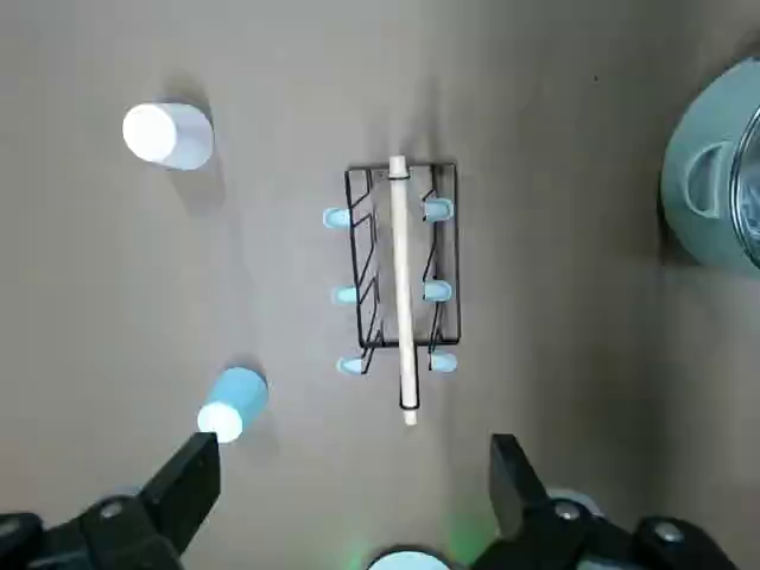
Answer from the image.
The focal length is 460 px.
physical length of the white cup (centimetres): 9.8
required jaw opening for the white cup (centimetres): 6.5
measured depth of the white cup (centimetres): 47.3
